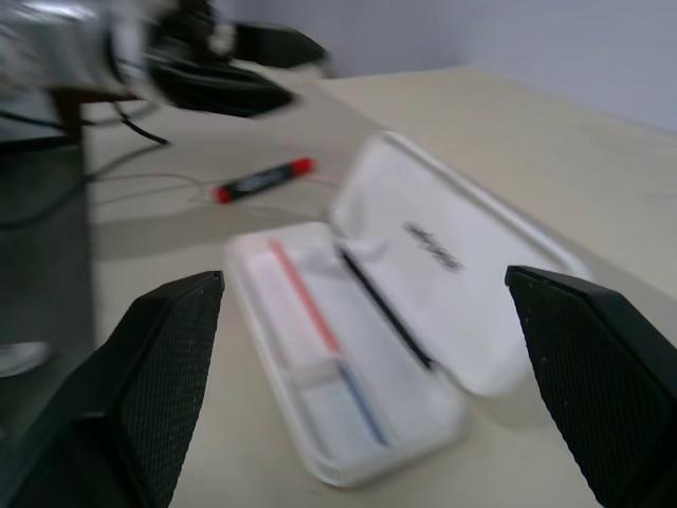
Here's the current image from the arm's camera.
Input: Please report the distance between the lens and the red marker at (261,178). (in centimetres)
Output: 44.8 cm
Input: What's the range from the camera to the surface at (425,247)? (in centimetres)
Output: 28.5 cm
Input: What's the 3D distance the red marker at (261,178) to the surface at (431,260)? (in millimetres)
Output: 236 mm
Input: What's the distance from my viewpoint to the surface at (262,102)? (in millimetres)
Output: 273 mm
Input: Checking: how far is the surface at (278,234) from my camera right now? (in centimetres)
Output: 37.4 cm
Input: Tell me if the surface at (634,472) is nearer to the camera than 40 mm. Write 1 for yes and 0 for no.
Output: 0
